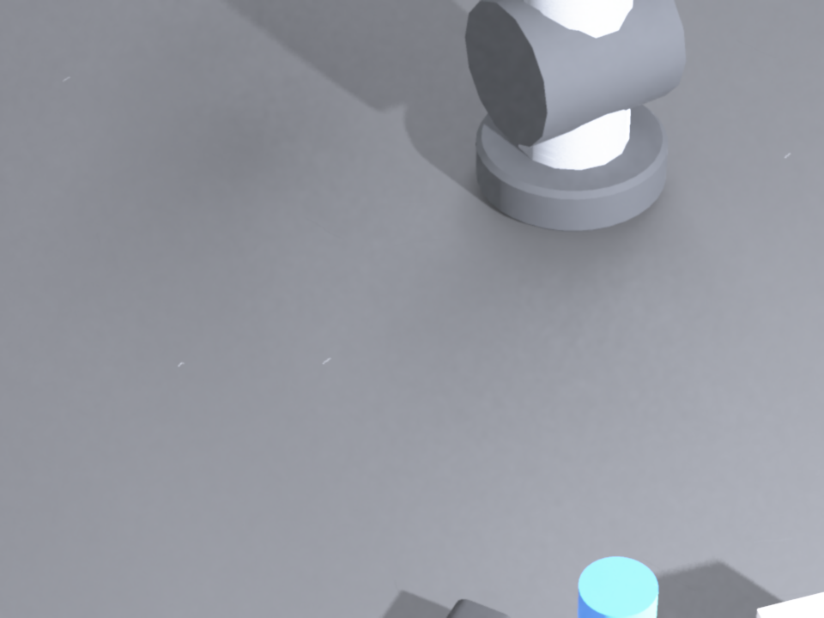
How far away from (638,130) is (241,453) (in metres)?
0.38

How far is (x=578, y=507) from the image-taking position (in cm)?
123.9

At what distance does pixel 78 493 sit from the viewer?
125.8 cm

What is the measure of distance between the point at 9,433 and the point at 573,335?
0.36 m

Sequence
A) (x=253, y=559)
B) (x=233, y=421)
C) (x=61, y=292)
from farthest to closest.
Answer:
(x=61, y=292) → (x=233, y=421) → (x=253, y=559)

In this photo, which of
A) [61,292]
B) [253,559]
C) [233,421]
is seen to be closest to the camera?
[253,559]

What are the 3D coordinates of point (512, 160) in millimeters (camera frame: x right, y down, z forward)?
(69, -102, 1439)

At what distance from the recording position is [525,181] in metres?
1.42

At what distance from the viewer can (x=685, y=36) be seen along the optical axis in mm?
1610

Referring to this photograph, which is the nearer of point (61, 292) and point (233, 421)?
point (233, 421)

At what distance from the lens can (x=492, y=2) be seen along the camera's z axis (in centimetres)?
137.0

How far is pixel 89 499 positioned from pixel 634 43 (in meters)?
0.46

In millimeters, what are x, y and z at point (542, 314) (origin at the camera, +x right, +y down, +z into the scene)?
(86, 4, 1370)

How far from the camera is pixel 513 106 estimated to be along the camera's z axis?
1.40 meters

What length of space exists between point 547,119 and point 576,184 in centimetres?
7.0

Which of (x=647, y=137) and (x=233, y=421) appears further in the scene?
(x=647, y=137)

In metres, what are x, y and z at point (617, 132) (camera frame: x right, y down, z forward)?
(0.140, -0.120, 1.426)

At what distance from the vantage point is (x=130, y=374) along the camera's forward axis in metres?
1.34

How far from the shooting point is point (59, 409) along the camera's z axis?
51.72 inches

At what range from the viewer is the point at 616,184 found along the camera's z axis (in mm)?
1416

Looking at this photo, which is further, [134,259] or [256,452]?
[134,259]

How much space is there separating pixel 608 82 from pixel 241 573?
16.24 inches

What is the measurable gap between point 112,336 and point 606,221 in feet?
1.13
